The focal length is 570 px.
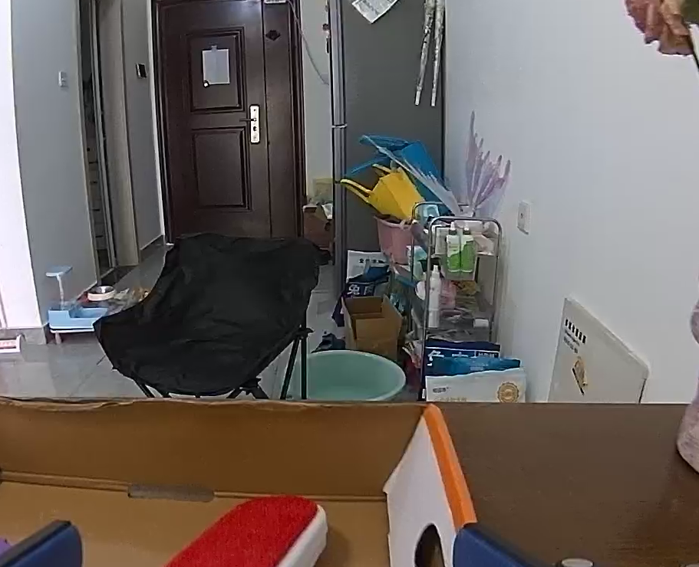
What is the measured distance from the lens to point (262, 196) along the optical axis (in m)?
4.514

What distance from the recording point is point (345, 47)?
8.746ft

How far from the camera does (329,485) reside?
1.098 ft

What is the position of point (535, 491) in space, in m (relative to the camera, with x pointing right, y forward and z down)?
(0.129, 0.353, 0.134)

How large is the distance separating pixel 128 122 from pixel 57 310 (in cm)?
175.5

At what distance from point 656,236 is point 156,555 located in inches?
39.07

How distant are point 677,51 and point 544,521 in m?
0.350

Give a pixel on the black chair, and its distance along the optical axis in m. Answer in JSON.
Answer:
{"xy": [213, 315], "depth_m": 1.598}

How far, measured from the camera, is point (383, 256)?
279.7cm

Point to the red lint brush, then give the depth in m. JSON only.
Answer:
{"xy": [245, 555], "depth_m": 0.219}

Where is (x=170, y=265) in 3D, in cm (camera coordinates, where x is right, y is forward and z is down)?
(-51.9, 162.5, -6.2)

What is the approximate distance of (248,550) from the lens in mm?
223

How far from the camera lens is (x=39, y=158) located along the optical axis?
248.8cm

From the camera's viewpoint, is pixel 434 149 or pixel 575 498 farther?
pixel 434 149

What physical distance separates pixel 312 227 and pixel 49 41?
2.356m

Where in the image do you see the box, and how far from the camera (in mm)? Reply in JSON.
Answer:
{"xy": [444, 452], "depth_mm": 271}

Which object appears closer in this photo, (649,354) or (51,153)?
(649,354)

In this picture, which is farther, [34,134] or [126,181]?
[126,181]

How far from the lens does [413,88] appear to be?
2734mm

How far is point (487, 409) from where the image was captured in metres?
0.463
